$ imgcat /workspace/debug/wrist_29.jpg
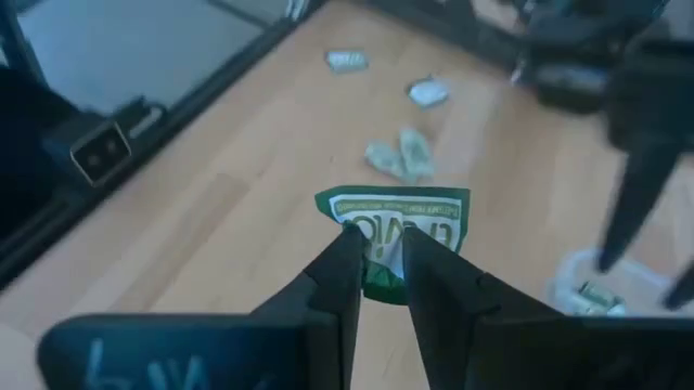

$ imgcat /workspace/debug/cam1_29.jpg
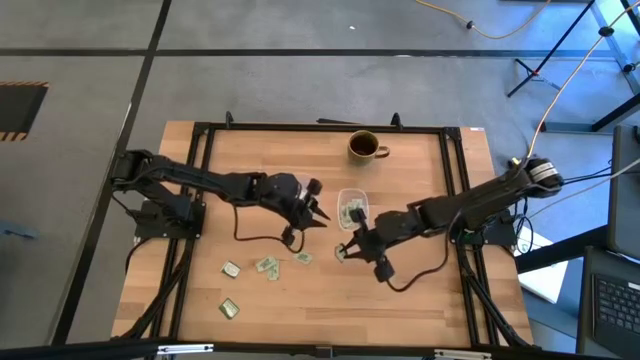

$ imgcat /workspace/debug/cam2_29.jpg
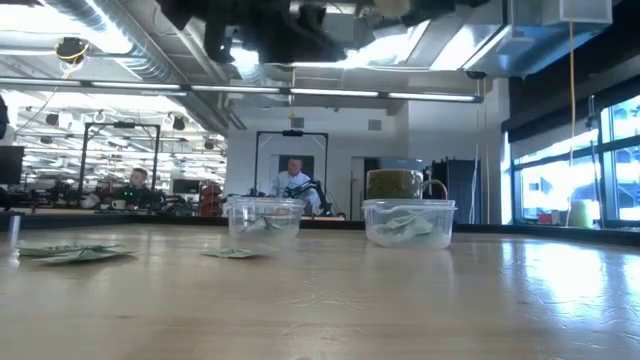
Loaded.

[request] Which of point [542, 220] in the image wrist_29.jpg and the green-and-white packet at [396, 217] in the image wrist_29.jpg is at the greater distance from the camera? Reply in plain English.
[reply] Comparing the green-and-white packet at [396, 217] in the image wrist_29.jpg and point [542, 220] in the image wrist_29.jpg, the more distant object is point [542, 220] in the image wrist_29.jpg.
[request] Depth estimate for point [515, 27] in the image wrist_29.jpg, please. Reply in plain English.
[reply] Measured from the camera, point [515, 27] in the image wrist_29.jpg is 54.2 cm away.
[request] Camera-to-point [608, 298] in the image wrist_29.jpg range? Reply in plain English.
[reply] The distance between the lens and point [608, 298] in the image wrist_29.jpg is 32.4 cm.
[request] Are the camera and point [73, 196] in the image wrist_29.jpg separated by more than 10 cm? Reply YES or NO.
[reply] YES.
